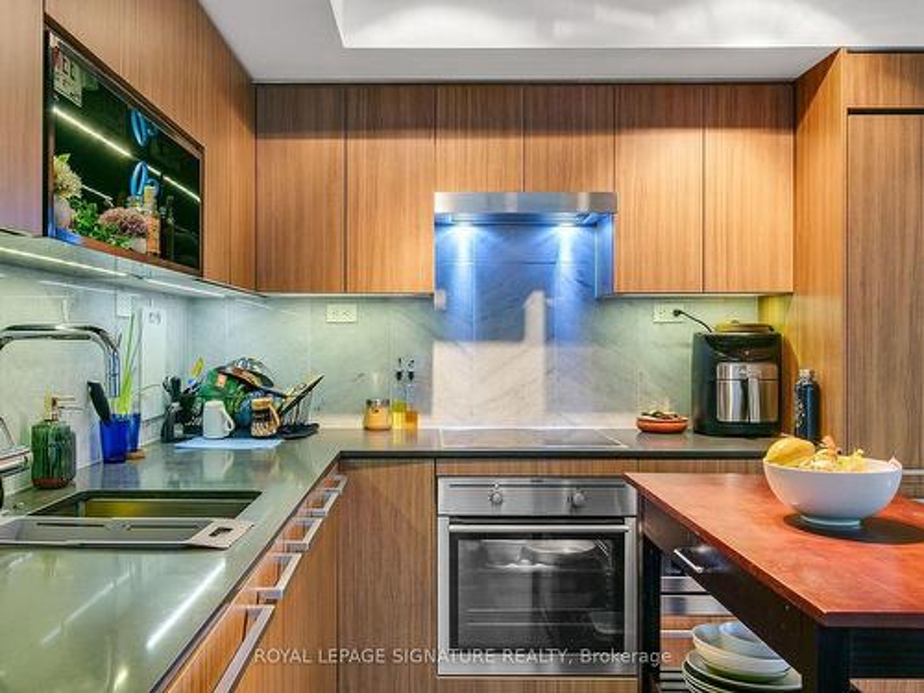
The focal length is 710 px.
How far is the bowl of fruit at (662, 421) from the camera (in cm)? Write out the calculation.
Opposite edges: (636, 420), (688, 425)
True span ≈ 21.4 cm
Span in the image = √((688 − 636)² + (425 − 420)²) = 52 px
Distance = focal length × true span / span in the image = 710 × 21.4 / 52 = 292.2 cm
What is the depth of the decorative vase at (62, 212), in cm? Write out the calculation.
Opposite edges: (63, 197), (64, 228)
True span ≈ 5.7 cm
Span in the image = √((64 − 63)² + (228 − 197)²) = 31 px
Distance = focal length × true span / span in the image = 710 × 5.7 / 31 = 130.5 cm
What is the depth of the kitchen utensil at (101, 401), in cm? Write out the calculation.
Opposite edges: (92, 380), (107, 423)
True span ≈ 12.9 cm
Span in the image = √((107 − 92)² + (423 − 380)²) = 46 px
Distance = focal length × true span / span in the image = 710 × 12.9 / 46 = 199.1 cm
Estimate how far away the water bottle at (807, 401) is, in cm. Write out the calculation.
Opposite edges: (808, 369), (808, 440)
True span ≈ 26.2 cm
Span in the image = 440 − 369 = 71 px
Distance = focal length × true span / span in the image = 710 × 26.2 / 71 = 262.0 cm
